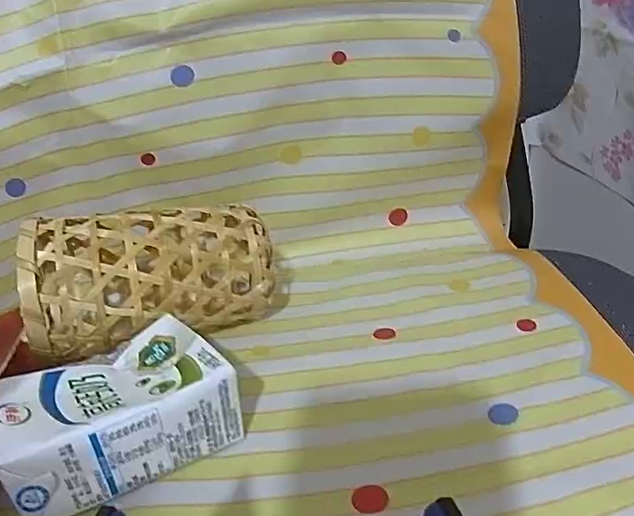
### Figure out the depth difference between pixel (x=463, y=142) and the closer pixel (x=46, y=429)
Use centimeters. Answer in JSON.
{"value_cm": 19}

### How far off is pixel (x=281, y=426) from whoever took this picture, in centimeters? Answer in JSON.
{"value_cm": 24}

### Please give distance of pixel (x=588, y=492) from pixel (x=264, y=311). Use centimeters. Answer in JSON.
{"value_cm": 21}

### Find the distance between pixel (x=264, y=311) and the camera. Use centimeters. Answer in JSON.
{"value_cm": 33}

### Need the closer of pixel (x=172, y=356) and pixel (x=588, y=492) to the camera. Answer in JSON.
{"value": "pixel (x=588, y=492)"}

